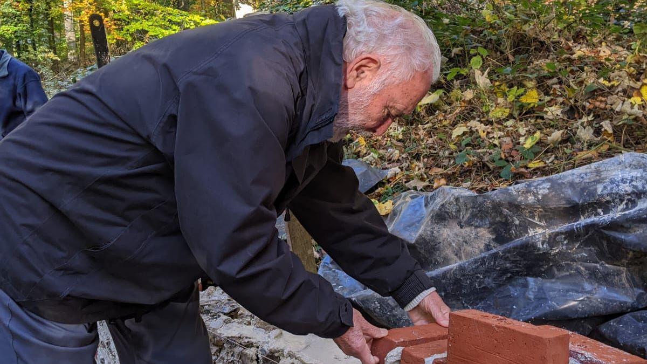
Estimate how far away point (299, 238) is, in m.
3.438
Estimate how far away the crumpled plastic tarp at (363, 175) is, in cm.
482.4
